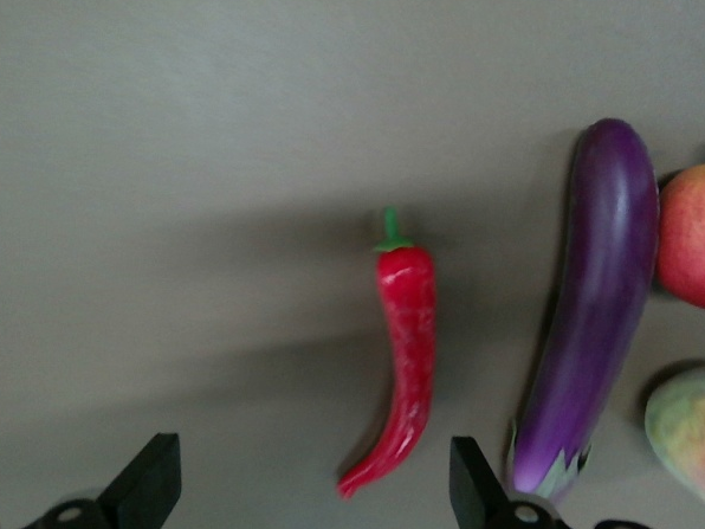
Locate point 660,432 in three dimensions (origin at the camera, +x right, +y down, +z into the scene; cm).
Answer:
(18.8, 10.2, 27.8)

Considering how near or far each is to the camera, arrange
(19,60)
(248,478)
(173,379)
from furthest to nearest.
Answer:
(248,478) > (173,379) > (19,60)

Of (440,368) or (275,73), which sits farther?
(440,368)

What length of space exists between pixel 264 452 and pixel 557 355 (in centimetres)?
18.0

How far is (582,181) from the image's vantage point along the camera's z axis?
233mm

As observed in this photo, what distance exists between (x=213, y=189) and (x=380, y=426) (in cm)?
17.0

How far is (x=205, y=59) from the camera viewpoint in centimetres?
21.3

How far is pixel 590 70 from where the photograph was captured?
235mm

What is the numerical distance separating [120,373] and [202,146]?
13.4cm

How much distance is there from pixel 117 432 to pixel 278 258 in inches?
5.54

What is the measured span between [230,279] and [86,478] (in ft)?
0.50

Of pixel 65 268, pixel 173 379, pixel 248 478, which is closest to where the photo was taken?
pixel 65 268

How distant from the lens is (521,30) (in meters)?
0.23

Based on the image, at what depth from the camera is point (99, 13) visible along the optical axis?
0.665 feet

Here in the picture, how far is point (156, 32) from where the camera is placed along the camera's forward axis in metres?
0.21

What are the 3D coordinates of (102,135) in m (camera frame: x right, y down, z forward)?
(-0.120, -0.062, 0.217)

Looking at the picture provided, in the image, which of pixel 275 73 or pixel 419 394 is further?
pixel 419 394

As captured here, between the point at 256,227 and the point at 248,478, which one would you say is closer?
the point at 256,227

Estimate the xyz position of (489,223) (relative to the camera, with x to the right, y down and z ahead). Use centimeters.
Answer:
(7.5, -2.3, 25.2)

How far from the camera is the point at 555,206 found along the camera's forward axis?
10.01 inches

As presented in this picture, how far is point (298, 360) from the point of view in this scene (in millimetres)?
262

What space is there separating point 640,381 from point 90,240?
0.34m

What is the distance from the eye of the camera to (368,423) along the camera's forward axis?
279mm
